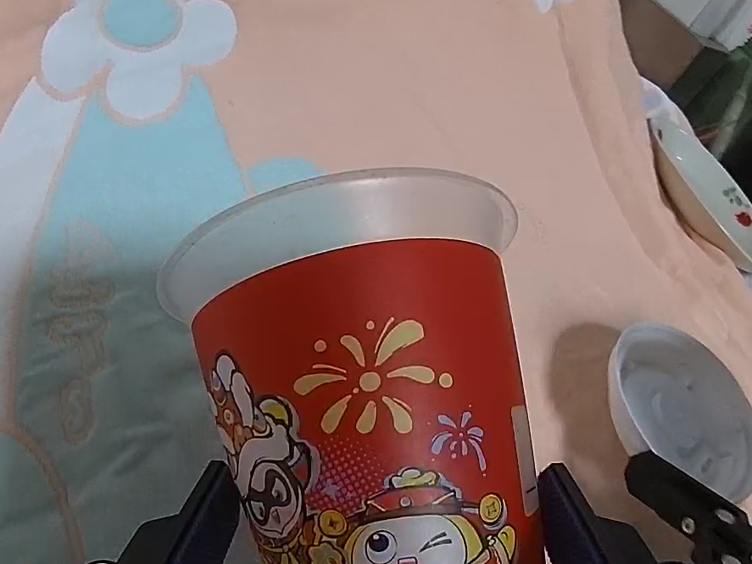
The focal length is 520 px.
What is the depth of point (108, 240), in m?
0.184
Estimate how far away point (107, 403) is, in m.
0.155
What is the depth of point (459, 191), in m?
0.099
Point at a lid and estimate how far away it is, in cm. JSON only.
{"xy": [688, 416], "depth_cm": 21.4}
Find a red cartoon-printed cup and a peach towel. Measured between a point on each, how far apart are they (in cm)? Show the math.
Red cartoon-printed cup: at (377, 466), depth ≈ 8.9 cm
Peach towel: at (340, 41), depth ≈ 25.5 cm
Offset in the image plane ≈ 18.6 cm
Depth offset = 25.5 − 8.9 = 16.6 cm
Total distance = √(offset in the image plane² + depth offset²) = √(18.6² + 16.6²) = 24.9 cm
